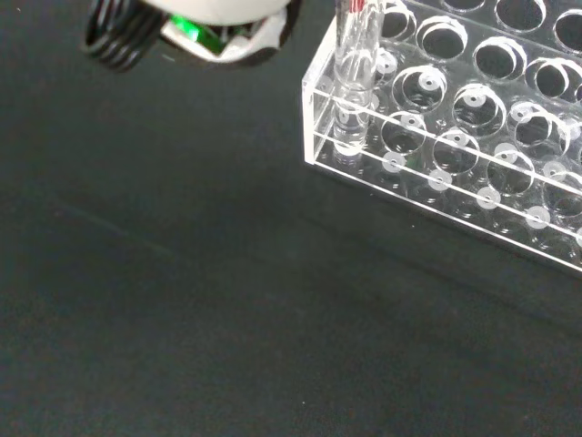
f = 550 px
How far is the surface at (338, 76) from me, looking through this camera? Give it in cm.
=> The surface at (338, 76) appears at a camera distance of 22.3 cm.
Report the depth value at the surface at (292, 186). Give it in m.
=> Relative to the camera, the surface at (292, 186) sits at a depth of 0.281 m.
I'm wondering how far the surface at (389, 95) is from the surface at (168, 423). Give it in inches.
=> From the surface at (168, 423) to the surface at (389, 95) it is 6.9 in.
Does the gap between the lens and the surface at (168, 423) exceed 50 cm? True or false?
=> false
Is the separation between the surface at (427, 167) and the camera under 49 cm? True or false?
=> true
